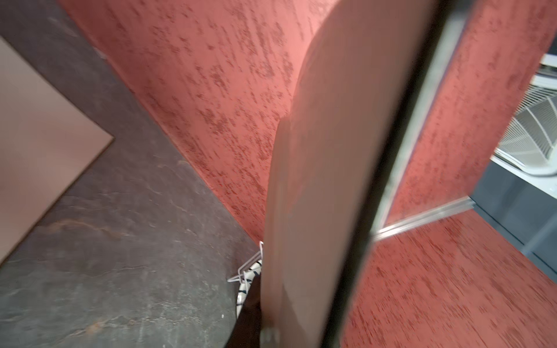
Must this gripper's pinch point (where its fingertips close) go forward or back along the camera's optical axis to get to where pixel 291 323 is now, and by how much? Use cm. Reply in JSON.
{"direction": "back", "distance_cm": 3.0}

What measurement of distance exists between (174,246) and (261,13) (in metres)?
0.441

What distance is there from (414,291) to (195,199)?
2.846ft

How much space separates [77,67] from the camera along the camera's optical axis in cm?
30.3

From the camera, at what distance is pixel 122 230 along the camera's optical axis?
283mm

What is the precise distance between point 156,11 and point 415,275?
1.106m

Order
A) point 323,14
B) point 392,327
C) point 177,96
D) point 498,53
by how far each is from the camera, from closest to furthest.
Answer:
point 323,14, point 177,96, point 498,53, point 392,327

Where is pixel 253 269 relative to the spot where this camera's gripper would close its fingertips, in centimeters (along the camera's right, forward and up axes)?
(-6.0, 41.6, -18.5)

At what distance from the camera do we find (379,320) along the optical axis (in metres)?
0.738

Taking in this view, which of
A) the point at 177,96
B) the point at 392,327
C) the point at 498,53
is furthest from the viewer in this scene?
the point at 392,327

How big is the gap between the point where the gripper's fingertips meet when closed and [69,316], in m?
0.250

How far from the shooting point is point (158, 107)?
448mm

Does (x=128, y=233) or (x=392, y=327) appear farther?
(x=392, y=327)

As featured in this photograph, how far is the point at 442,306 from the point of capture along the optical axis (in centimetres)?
70.6

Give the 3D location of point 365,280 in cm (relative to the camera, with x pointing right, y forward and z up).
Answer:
(38.3, 83.9, -43.2)

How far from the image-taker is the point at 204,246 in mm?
457

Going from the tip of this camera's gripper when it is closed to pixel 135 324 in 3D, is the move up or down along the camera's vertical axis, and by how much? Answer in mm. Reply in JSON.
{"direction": "down", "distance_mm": 135}

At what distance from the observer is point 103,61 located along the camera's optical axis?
0.357 m

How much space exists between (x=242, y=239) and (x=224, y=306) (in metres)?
0.236

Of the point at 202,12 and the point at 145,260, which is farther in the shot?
the point at 202,12

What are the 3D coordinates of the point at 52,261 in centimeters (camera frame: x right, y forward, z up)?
(-23.0, 20.1, -8.6)

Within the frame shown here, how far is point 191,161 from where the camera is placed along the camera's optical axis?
53.5cm

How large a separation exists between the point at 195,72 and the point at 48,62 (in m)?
0.211

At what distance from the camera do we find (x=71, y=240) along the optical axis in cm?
22.2

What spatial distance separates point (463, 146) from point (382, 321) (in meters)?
0.650

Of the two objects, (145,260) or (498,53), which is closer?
(145,260)

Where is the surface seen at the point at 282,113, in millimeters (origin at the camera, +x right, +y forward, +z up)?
(16, 493, 140)
